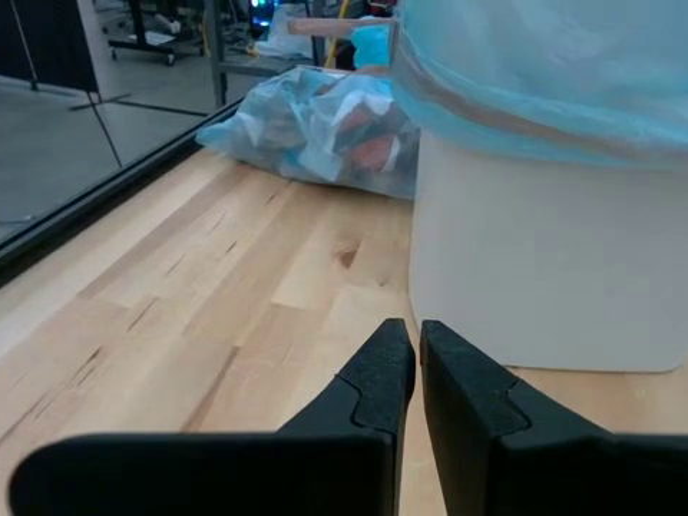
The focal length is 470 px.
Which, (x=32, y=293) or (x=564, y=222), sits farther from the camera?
(x=32, y=293)

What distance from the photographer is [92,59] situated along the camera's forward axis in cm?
322.1

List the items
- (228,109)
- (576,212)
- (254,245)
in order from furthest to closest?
(228,109), (254,245), (576,212)

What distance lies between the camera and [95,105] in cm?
310.2

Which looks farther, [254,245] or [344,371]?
[254,245]

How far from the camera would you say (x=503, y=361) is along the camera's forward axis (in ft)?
0.96

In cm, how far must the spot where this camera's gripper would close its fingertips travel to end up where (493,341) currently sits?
19.2

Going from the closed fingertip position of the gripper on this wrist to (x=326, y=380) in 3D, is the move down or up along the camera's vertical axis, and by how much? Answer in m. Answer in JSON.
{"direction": "down", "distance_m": 0.054}

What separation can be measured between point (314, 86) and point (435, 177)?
0.928ft

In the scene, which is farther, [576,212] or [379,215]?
[379,215]

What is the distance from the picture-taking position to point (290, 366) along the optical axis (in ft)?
0.95

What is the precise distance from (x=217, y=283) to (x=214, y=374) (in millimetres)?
89

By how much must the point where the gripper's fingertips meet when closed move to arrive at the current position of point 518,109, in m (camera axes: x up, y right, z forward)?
(0.080, 0.052, 0.075)

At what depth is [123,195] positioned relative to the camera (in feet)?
1.51

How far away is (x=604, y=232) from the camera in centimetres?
22.1

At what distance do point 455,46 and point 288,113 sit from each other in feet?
0.97

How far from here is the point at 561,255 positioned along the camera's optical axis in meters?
0.23

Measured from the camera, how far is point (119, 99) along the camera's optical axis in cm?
323.4

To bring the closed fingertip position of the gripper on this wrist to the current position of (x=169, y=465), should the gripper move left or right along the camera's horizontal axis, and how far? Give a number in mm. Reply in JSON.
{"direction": "left", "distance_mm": 31}

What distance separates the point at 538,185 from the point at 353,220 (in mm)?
243

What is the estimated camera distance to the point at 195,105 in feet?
10.39

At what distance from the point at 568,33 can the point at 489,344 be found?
0.587ft

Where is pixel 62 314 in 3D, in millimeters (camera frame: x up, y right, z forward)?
(-38, -188, 323)

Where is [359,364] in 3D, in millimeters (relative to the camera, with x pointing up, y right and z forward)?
(-18, 3, 79)

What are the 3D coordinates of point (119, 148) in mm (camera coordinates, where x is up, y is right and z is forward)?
(597, -1217, 2618)

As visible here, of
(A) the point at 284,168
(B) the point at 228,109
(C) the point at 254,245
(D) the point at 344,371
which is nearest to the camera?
(D) the point at 344,371

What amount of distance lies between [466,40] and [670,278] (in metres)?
0.17
